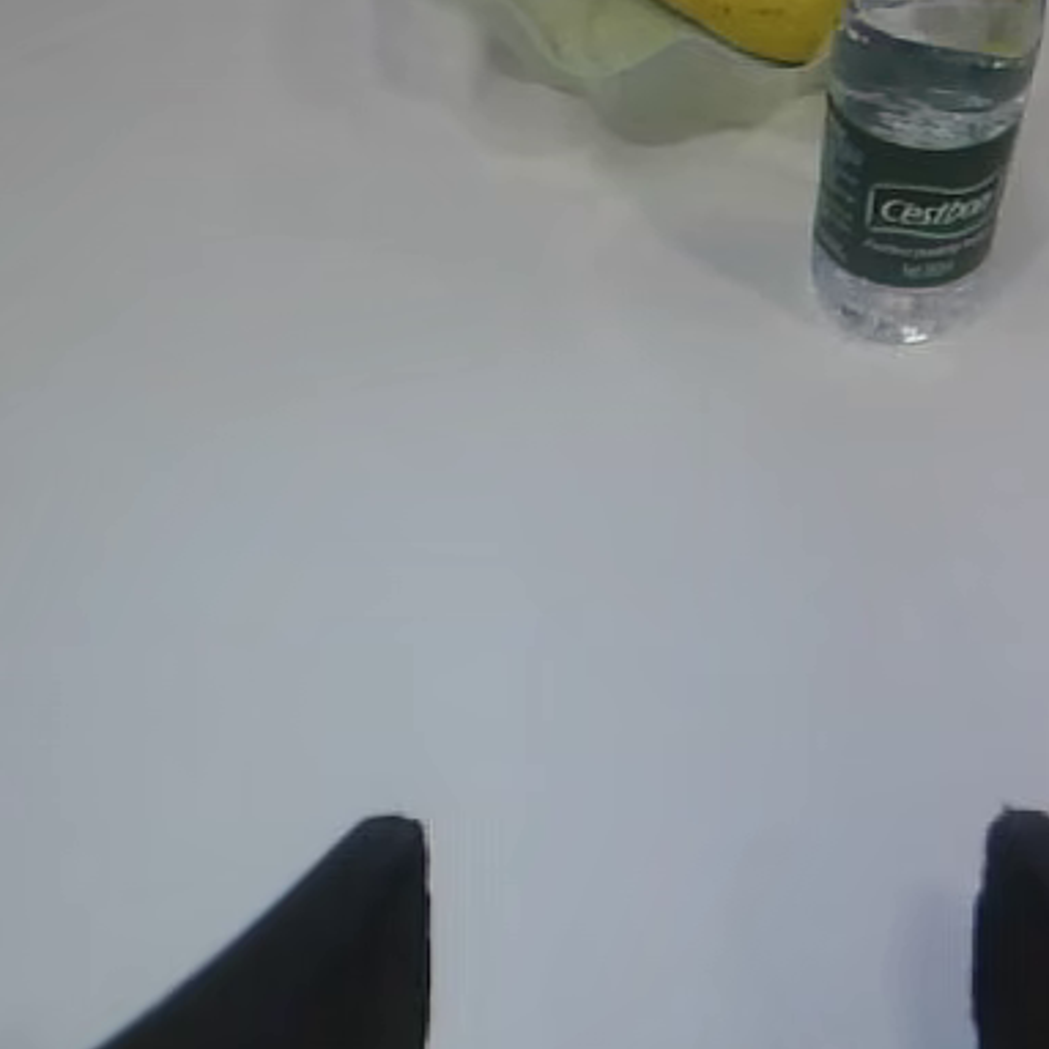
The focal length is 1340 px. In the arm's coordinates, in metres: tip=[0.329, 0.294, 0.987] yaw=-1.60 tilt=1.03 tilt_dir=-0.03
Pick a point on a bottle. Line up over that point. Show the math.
Bottle: pixel (940, 26)
Spot straight below the gripper: below the image
Offset right in the image ≈ 0.068 m
Offset up in the image ≈ 0.294 m
Image right, in the arm's axes = (cos(yaw), sin(yaw)) = (cos(-1.60), sin(-1.60)) = (-0.029, -1.000)
Image up, in the arm's axes = (-sin(yaw), cos(yaw)) = (1.000, -0.029)
Move = offset right * image right + offset up * image up = 0.068 * (-0.029, -1.000) + 0.294 * (1.000, -0.029) = (0.292, -0.077) m
Goal = tip + move = (0.329, 0.294) + (0.292, -0.077) = (0.621, 0.217) m
Length of the move = sqrt(0.292^2 + (-0.077)^2) = 0.302 m
Lined up before the move (within 0.02 m)? 0.302 >= 0.02, so no
